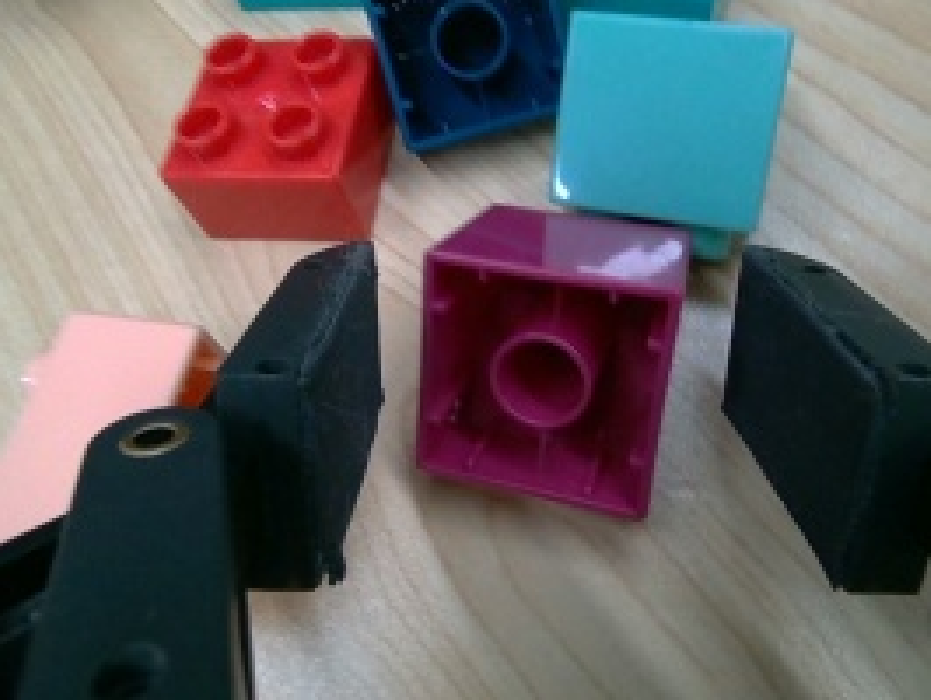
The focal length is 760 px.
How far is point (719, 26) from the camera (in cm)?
10.6
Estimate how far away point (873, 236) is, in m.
0.122
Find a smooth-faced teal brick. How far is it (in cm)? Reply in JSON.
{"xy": [666, 124], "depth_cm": 11.0}
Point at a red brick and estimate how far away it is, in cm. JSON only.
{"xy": [278, 131], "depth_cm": 12.3}
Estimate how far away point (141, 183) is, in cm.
15.1
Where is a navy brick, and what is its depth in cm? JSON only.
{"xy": [463, 36], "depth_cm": 13.6}
